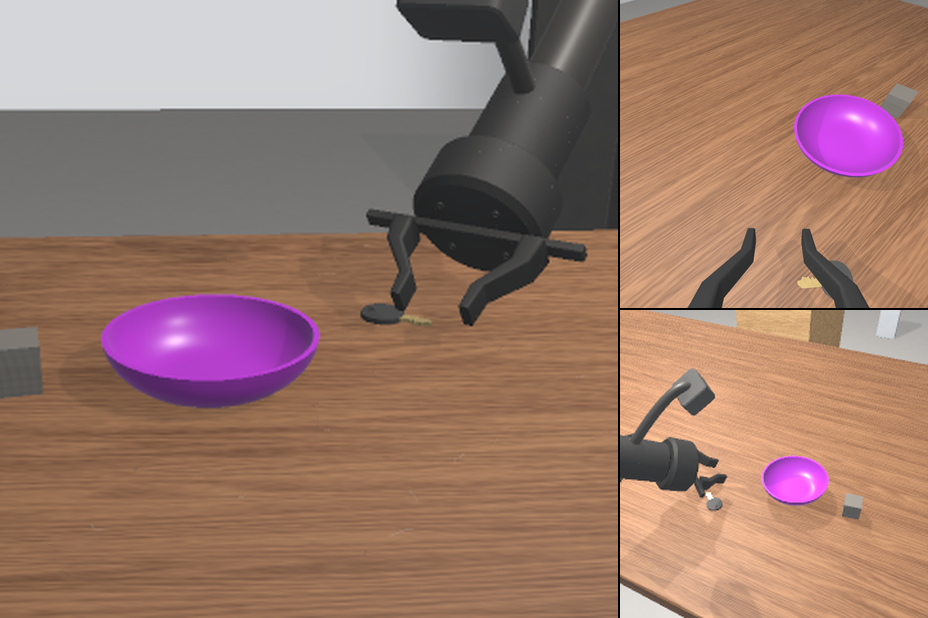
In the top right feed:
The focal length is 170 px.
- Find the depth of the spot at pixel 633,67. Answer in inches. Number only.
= 12.5
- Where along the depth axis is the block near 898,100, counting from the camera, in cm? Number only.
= 20.6
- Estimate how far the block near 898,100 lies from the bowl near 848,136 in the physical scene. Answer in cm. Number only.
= 7.5
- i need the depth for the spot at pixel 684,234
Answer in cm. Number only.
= 15.9
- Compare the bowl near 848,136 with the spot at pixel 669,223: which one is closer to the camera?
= spot at pixel 669,223
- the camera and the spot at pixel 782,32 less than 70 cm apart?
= yes
